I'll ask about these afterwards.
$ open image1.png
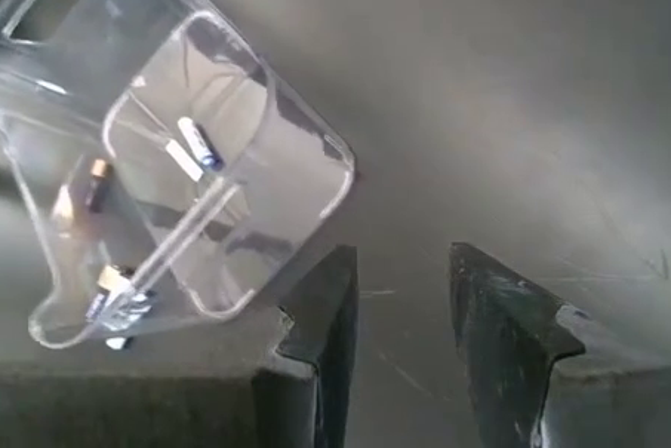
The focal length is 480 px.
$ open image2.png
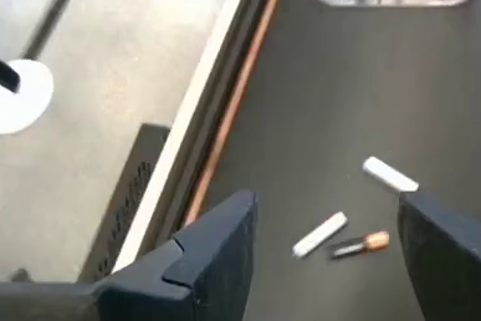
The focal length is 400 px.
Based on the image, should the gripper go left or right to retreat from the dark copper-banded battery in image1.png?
Right
